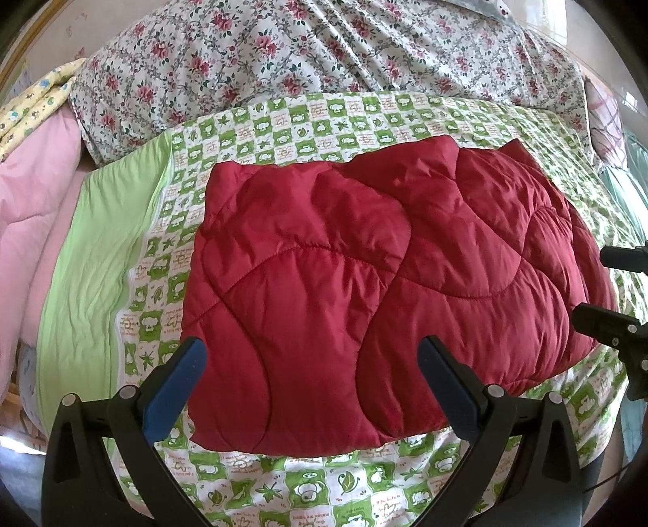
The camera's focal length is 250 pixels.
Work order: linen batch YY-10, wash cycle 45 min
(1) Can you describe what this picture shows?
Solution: A folded red quilt lies on a green and white checked sheet, with floral, pink and plain green fabrics around it and dark gripper jaws reaching in from the edges.
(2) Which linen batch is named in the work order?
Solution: Batch YY-10
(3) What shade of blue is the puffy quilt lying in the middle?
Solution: The puffy quilt in the middle isn't blue; it is deep red.
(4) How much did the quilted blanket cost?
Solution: The photo gives no way to tell what the blanket cost.
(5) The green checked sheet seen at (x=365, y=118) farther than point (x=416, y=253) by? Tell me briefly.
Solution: Roughly 26.8 cm farther from the camera.
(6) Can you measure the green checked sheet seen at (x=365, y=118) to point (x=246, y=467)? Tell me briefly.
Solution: Estimated: 60.7 cm.
